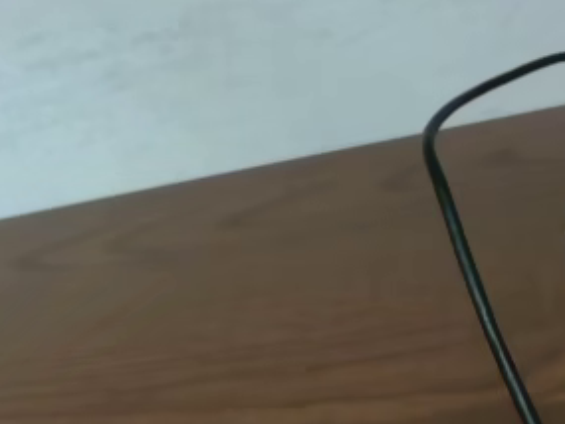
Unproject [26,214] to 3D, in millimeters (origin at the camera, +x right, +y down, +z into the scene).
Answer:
(-265, 4, 676)

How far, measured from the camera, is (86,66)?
1.986ft

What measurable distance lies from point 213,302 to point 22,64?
1.045 feet

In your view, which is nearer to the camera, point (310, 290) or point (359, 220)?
point (310, 290)

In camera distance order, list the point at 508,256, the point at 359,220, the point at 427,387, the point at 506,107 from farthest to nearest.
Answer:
the point at 506,107
the point at 359,220
the point at 508,256
the point at 427,387

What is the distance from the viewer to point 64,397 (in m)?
0.393

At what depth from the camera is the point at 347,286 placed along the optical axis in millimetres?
418

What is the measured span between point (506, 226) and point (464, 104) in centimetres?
19.6

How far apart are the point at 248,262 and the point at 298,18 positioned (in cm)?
23.1

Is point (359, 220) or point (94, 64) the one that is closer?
point (359, 220)

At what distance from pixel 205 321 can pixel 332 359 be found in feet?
0.337

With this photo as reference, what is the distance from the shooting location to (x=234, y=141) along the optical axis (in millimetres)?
633

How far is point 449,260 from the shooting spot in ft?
1.367

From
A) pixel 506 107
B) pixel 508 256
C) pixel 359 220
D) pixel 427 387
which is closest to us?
pixel 427 387

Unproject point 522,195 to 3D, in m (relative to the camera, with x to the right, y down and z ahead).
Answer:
(0.174, -0.012, 0.462)

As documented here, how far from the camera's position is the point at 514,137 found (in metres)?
0.547

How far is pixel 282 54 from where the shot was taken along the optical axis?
1.940 feet

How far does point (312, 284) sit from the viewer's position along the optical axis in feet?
1.415

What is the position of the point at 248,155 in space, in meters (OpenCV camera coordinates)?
(-0.033, -0.055, 0.640)

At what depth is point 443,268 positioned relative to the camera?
409 mm

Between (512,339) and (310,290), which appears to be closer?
(512,339)

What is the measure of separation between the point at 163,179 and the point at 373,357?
366mm

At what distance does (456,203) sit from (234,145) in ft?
0.799
